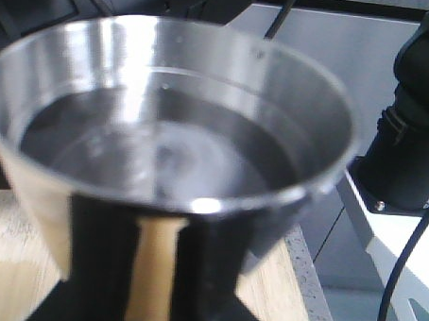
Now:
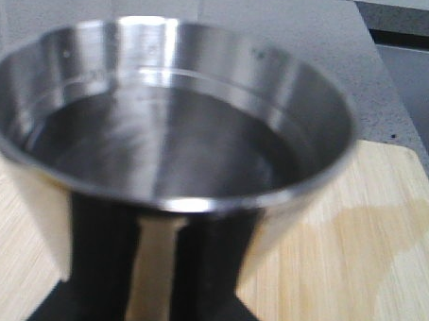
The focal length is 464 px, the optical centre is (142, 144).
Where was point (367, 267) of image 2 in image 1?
hidden
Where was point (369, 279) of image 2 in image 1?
hidden
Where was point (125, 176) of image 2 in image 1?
moved
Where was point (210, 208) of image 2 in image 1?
moved
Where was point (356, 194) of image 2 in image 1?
hidden
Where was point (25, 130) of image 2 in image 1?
moved
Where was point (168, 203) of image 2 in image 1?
moved
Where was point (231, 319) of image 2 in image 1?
on the gripper
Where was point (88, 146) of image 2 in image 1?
moved
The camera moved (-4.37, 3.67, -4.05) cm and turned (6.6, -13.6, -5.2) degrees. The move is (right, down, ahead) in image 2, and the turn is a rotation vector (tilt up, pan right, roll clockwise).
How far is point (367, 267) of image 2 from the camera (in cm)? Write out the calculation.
In image 1: hidden, so can't triangulate
Depth by eye ≈ 22.5 cm
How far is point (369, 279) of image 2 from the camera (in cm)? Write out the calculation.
In image 1: hidden, so can't triangulate
Depth by eye ≈ 21.9 cm
